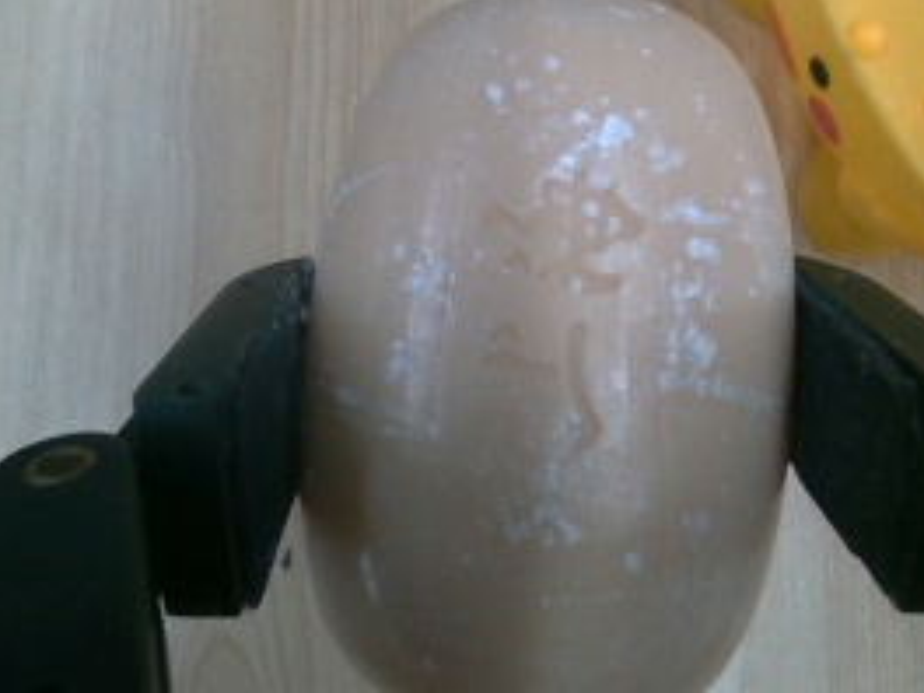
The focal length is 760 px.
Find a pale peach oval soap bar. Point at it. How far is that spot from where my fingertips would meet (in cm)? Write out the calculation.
Where the fingertips would meet: at (541, 316), depth: about 11.2 cm
Pale peach oval soap bar: at (551, 330), depth: about 7.3 cm
Ahead = object depth - fingertip depth = 7.3 - 11.2 = -3.9 cm
Right of the fingertips: about -0.2 cm
Down from the fingertips: about -0.1 cm
Straight-line distance = sqrt(ahead^2 + right^2 + down^2) = sqrt((-3.9)^2 + (-0.2)^2 + (-0.1)^2) = 3.9 cm
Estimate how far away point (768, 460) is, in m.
0.081
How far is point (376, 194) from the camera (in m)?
0.080
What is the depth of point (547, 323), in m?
0.073
